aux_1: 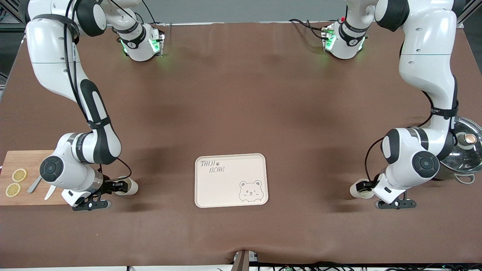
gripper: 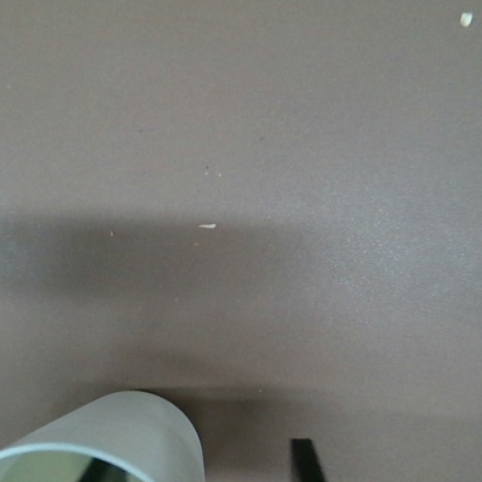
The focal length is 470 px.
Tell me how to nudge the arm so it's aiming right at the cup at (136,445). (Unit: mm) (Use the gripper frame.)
The offset is 16 mm left and 21 mm up.
